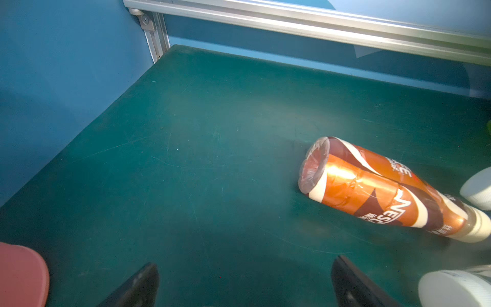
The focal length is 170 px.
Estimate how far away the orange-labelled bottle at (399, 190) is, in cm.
14.1
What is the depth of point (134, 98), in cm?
25.9
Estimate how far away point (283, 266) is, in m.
0.148
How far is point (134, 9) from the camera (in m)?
0.294
